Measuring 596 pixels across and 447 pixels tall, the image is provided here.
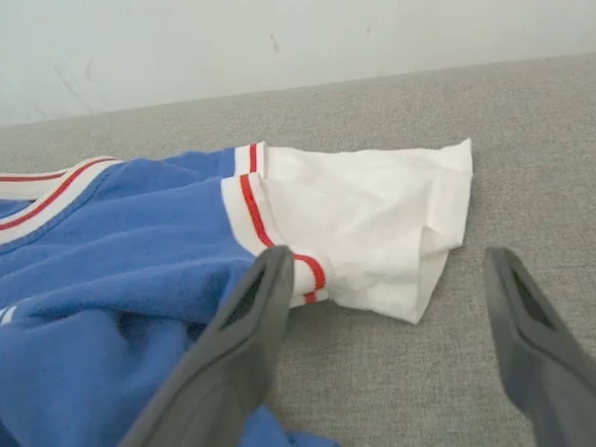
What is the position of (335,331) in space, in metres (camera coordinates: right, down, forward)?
(0.015, 0.043, 0.204)

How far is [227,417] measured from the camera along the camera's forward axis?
0.078m

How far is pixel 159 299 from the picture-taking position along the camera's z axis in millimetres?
177

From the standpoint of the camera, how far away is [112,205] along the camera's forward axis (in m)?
0.271

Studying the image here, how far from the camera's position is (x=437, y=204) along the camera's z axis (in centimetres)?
23.0

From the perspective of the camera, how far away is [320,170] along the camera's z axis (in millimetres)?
269

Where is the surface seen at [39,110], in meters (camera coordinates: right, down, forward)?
(-0.323, -0.144, 0.689)

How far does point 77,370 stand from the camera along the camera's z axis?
0.160 meters

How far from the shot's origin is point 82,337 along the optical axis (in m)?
0.167

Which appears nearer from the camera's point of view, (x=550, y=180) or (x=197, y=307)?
(x=197, y=307)

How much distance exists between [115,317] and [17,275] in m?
0.074

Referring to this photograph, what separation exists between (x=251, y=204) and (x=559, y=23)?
1.452 feet

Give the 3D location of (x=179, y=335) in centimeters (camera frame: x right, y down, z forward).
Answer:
(-3.8, 3.7, 17.7)

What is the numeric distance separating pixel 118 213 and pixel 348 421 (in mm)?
154

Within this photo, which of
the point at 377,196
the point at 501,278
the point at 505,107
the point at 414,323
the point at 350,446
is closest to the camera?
the point at 501,278

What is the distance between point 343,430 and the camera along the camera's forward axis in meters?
0.175

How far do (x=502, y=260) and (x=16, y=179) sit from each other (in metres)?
0.295

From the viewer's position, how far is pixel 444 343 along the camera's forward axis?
0.611ft

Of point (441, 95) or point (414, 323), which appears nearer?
point (414, 323)

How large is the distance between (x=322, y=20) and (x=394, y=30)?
3.11 inches

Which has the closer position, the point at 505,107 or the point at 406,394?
the point at 406,394

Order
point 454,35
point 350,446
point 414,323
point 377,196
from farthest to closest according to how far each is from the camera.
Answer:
point 454,35 > point 377,196 > point 414,323 > point 350,446

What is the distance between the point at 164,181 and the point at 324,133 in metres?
0.106
